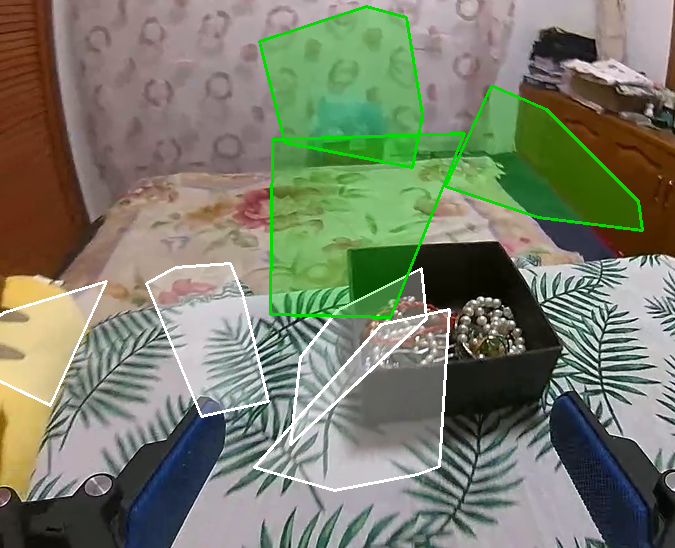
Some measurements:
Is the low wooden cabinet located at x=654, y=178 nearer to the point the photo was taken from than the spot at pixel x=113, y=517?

no

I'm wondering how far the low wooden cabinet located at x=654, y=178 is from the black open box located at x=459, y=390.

About 1.514 metres.

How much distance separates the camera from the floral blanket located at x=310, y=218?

It's 1.129 metres away.

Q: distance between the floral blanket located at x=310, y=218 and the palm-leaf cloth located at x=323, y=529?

Close to 0.981 metres.

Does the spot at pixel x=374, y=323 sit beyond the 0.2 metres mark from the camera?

yes

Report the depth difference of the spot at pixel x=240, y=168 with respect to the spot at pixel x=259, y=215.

The spot at pixel x=240, y=168 sits 0.930 metres further back.

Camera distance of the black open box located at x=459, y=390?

0.235 metres from the camera.

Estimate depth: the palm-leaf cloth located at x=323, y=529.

Looks like 0.196 metres.

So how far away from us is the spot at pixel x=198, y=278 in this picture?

I'd estimate 0.897 metres.

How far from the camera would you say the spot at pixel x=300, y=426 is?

0.258 metres, roughly.

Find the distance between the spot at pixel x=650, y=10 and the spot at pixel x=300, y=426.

Just about 2.314 metres.

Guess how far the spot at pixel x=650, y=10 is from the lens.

Maybe 1.235 metres.

